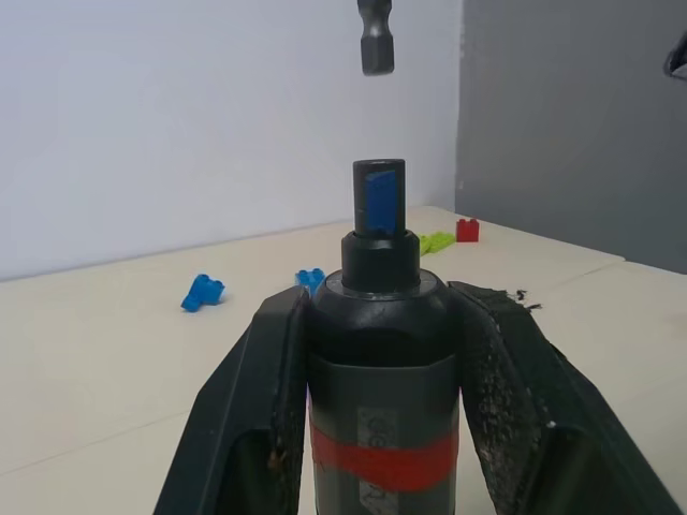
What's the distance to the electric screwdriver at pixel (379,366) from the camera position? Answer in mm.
About 79 millimetres.
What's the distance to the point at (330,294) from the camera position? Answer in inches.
Roughly 3.4 inches.
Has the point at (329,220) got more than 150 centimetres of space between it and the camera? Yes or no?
No
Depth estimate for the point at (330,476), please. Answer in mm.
That's 90 millimetres.
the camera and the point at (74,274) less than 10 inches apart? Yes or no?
No
